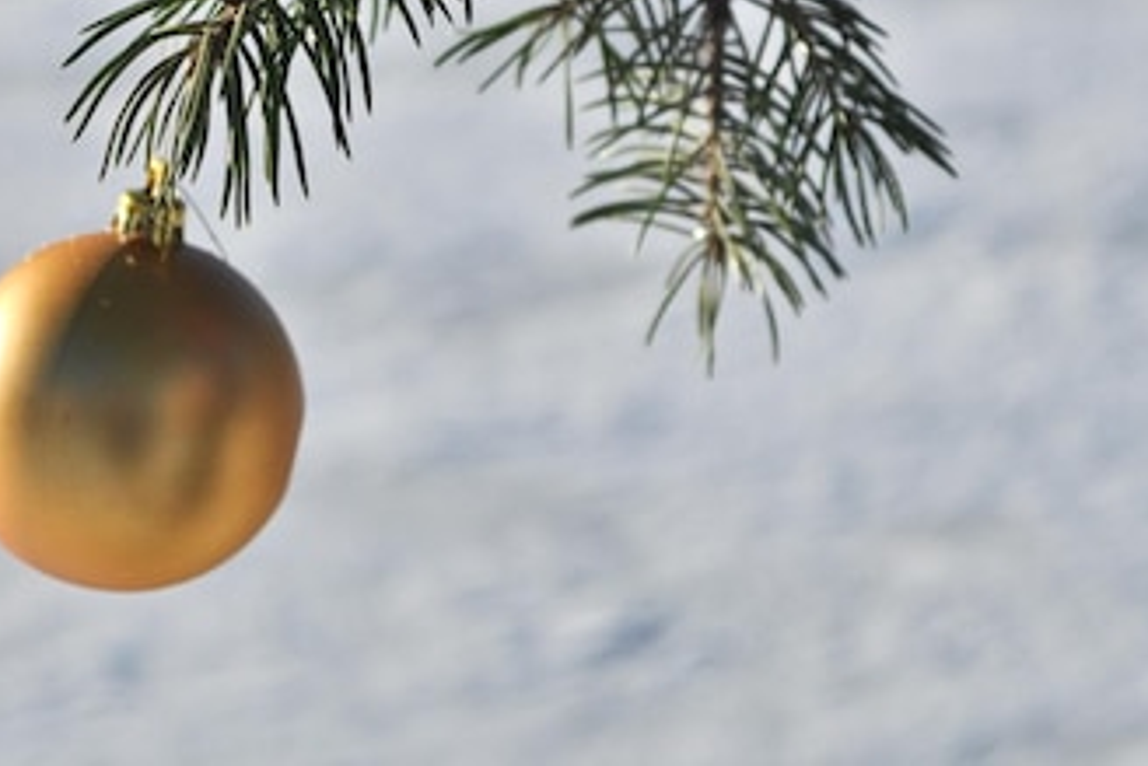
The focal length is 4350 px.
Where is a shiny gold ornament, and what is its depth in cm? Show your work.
Location: (124, 403)
Edges: (103, 589), (152, 166)
Span in the image = sqrt((152 - 103)**2 + (589 - 166)**2) = 426 px
Actual span ~ 7.0 cm
Depth = focal length * actual span / span in the image = 4350 * 7.0 / 426 = 71.5 cm
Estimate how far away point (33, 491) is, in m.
0.716
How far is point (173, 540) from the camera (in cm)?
71.9
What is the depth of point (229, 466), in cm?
71.6
